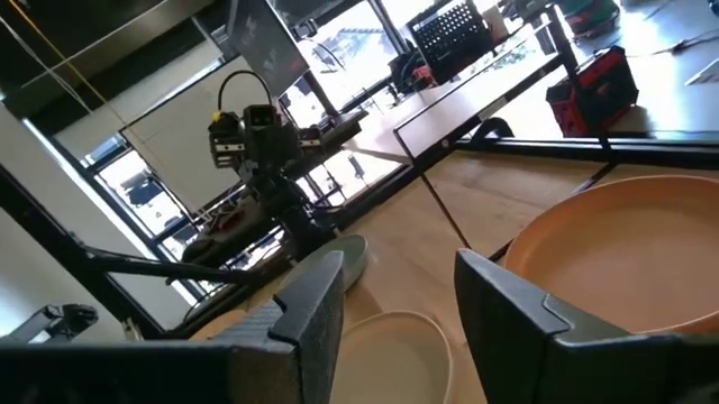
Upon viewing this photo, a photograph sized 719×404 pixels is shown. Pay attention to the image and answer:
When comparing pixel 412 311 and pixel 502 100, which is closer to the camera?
pixel 502 100

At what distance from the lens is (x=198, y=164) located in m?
2.98

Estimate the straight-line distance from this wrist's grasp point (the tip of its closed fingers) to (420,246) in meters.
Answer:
0.42

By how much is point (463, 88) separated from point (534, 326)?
486 millimetres

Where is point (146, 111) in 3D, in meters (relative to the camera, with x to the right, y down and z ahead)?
(-1.812, -0.749, 2.979)

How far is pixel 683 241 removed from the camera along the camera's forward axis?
28.7cm

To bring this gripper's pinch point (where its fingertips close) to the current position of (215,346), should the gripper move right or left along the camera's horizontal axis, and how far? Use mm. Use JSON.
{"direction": "left", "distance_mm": 25}

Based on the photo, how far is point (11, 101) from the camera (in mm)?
2751

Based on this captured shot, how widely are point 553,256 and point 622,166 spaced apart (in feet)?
0.50

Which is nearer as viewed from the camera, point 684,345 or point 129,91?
point 684,345

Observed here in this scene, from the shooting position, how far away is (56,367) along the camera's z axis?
0.115 ft

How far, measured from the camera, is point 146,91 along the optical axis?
9.848ft

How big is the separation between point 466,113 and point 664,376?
1.225 feet

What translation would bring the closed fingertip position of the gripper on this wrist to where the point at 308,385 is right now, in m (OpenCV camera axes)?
(-0.021, 0.014, -0.044)

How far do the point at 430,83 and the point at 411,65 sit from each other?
526 millimetres

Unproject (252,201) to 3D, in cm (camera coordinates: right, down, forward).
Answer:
(-31.0, -0.2, 99.0)

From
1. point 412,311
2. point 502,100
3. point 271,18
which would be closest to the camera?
point 502,100

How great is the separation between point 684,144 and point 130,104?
3.55 metres

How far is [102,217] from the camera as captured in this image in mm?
2936

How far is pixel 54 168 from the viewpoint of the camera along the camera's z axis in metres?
2.80

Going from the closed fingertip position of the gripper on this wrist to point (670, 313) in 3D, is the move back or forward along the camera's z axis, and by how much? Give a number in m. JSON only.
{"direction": "forward", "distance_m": 0.137}

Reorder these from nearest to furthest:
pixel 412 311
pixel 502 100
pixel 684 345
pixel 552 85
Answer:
pixel 684 345, pixel 502 100, pixel 412 311, pixel 552 85

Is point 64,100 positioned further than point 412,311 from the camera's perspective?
Yes

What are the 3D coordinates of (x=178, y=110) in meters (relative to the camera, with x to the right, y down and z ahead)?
(-1.506, -0.735, 2.895)

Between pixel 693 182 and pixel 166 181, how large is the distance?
3247mm

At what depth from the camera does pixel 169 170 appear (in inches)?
115.22

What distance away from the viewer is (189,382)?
3.6 centimetres
